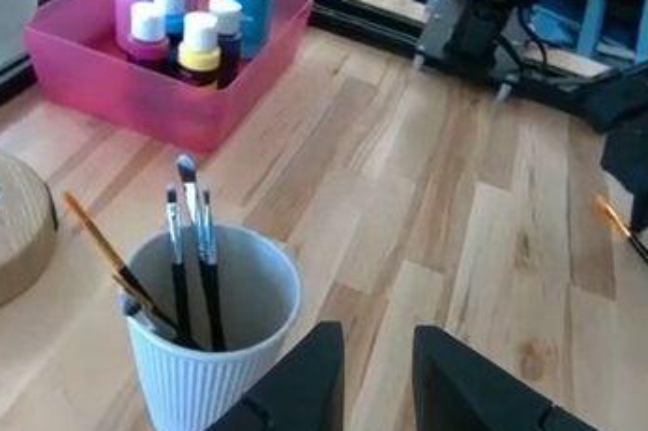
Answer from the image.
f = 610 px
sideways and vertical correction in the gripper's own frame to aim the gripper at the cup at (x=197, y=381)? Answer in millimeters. 67 millimeters to the left and 89 millimeters down
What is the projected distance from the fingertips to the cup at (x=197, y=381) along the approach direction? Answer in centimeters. 14 centimeters
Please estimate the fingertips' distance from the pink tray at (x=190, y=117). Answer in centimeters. 43 centimeters
